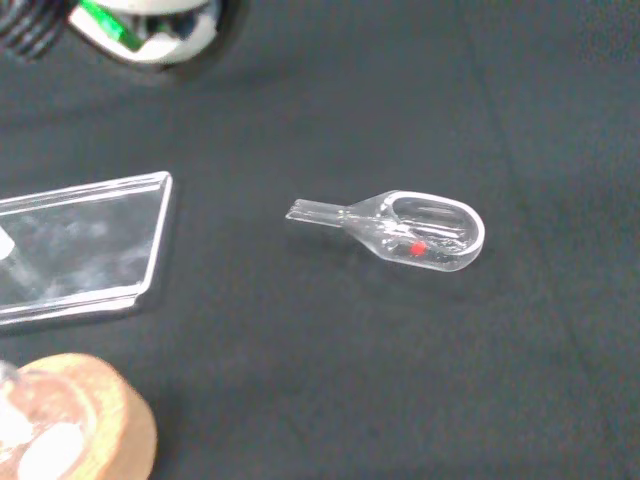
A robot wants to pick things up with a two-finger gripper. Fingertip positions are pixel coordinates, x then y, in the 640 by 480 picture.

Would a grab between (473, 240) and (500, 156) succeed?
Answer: No

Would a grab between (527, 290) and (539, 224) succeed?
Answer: No

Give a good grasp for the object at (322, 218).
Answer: [[392, 279], [430, 190]]

